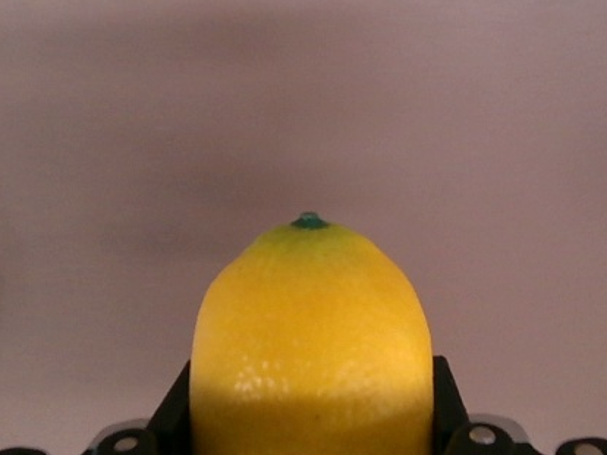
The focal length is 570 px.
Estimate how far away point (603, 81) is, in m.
0.366
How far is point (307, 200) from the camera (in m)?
0.397
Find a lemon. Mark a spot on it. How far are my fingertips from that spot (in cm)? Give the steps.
Where the fingertips would meet: pixel (316, 382), depth ≈ 16.4 cm
Lemon: pixel (313, 350), depth ≈ 11.6 cm
Ahead = object depth - fingertip depth = 11.6 - 16.4 = -4.8 cm
Right of the fingertips ≈ 0.2 cm
Down from the fingertips ≈ -2.4 cm
Straight-line distance = √(ahead² + right² + down²) = √((-4.8)² + 0.2² + (-2.4)²) = 5.4 cm
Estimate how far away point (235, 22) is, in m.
0.359
